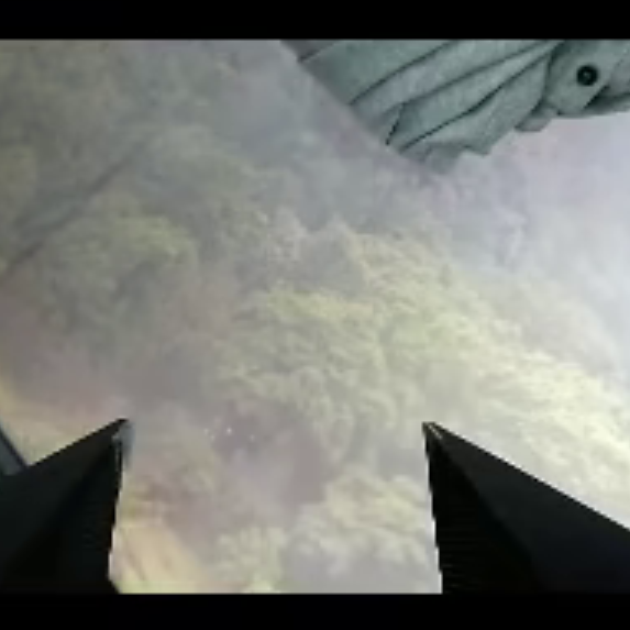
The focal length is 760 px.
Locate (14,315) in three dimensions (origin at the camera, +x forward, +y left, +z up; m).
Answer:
(0.588, 0.238, 0.000)

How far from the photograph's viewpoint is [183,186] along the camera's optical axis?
0.60 m

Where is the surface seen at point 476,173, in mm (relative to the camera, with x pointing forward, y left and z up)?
(559, -116, 102)

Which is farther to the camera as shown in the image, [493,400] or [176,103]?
[176,103]

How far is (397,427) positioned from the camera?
475 mm

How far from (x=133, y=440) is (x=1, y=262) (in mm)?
210

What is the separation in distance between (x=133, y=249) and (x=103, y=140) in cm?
11.9

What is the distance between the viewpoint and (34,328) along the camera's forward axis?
57.7 cm

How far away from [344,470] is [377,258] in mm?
153

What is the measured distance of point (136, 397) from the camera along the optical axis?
52.8cm

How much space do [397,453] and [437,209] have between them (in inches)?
7.26

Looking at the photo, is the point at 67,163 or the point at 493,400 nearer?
the point at 493,400

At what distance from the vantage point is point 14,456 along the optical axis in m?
0.54

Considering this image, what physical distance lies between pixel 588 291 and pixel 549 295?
2.4 cm

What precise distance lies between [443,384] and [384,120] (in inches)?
9.14

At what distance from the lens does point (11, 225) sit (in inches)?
24.72

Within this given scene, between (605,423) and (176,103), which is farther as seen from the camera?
(176,103)

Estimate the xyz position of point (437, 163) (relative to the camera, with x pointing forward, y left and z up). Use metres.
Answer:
(0.573, -0.090, 0.112)

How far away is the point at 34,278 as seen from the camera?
597mm

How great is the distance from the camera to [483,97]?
57.9 centimetres

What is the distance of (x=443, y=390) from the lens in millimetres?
474
